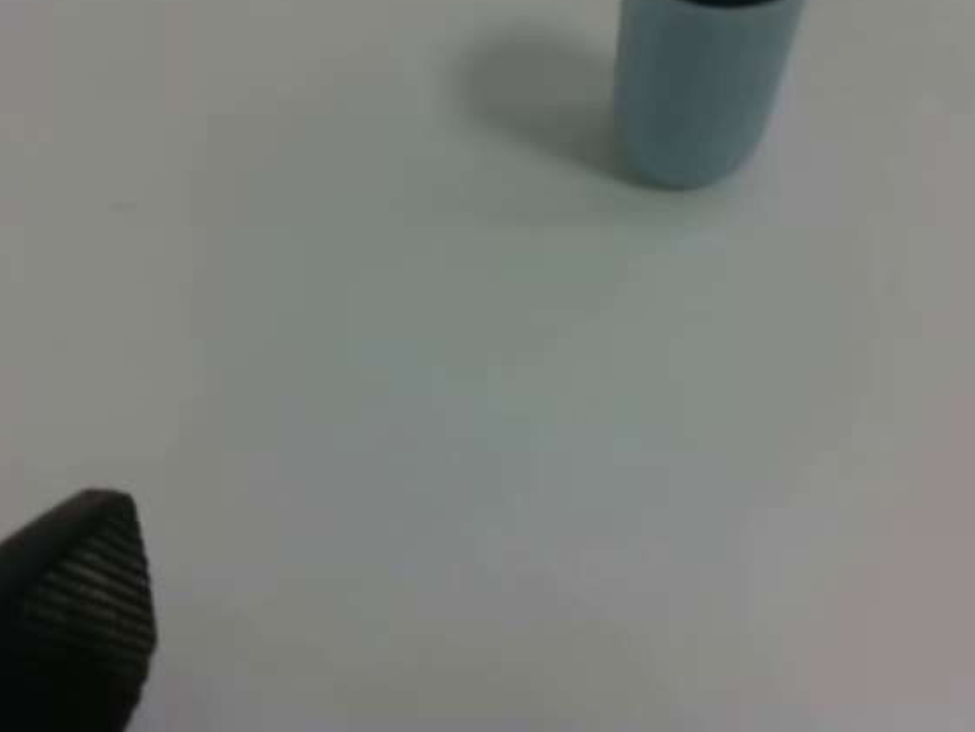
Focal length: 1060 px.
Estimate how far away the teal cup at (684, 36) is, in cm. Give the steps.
Real size: about 6.1 cm
Opposite edges: (619, 30), (790, 46)
Apparent size = sqrt((790 - 619)^2 + (46 - 30)^2) = 172 px
Distance = focal length * real size / apparent size = 1060 * 6.1 / 172 = 37.6 cm
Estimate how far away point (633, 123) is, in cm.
41.2
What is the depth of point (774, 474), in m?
0.34
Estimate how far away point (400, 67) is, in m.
0.47
